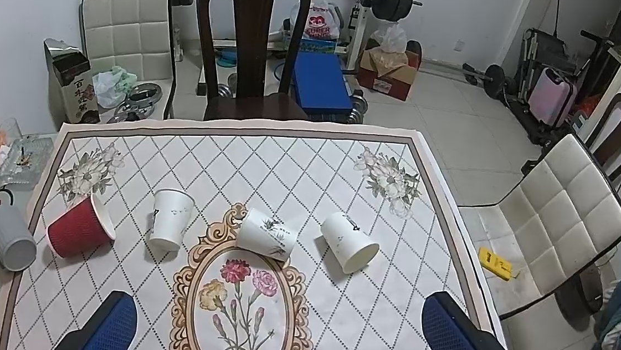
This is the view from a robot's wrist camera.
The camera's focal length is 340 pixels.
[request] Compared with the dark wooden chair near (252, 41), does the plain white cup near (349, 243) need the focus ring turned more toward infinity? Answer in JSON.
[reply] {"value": "no"}
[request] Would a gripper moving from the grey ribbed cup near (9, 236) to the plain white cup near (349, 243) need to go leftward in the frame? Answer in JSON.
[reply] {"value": "no"}
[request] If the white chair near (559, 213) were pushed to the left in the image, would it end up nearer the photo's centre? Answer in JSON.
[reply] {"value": "yes"}
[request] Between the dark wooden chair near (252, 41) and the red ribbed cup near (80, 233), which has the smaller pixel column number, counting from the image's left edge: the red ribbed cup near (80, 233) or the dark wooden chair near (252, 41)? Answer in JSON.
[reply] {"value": "the red ribbed cup"}
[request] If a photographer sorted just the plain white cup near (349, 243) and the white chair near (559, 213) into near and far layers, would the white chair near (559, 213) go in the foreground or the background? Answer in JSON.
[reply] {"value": "the background"}
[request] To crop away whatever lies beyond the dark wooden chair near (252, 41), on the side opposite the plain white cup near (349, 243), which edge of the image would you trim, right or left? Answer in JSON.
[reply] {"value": "left"}
